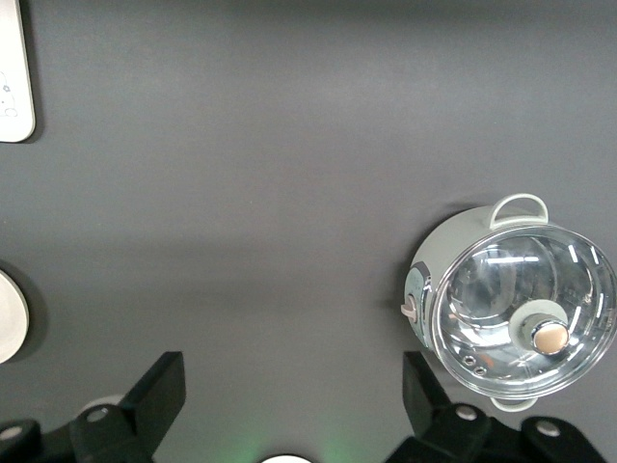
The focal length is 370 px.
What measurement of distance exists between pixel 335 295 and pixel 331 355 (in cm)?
10.9

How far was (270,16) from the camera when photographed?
1.671 feet

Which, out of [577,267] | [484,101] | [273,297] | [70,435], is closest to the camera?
[70,435]

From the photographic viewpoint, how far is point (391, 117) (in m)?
0.539

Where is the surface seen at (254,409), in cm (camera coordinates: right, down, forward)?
(-9.9, 31.3, 65.8)

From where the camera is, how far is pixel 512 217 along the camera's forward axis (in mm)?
483

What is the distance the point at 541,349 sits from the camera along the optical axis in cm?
43.5

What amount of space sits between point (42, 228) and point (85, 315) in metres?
0.157

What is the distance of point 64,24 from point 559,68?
69.6 centimetres

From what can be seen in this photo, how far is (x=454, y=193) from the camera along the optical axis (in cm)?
56.4

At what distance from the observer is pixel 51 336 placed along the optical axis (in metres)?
0.628

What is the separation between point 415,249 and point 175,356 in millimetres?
492

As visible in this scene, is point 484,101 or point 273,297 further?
point 273,297

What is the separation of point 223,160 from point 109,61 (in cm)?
20.9

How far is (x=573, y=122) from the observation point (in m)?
0.538

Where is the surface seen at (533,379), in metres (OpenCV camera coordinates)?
(0.301, 0.198, 0.499)

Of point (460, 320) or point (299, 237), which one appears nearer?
point (460, 320)

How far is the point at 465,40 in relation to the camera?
51.3 cm

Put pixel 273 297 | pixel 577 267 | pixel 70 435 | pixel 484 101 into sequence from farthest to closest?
pixel 273 297 → pixel 484 101 → pixel 577 267 → pixel 70 435

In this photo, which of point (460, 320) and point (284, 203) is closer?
point (460, 320)

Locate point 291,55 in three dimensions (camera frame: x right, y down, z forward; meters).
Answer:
(-0.027, -0.249, 0.520)

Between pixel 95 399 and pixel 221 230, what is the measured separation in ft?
1.290

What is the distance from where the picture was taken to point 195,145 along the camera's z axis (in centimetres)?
55.1
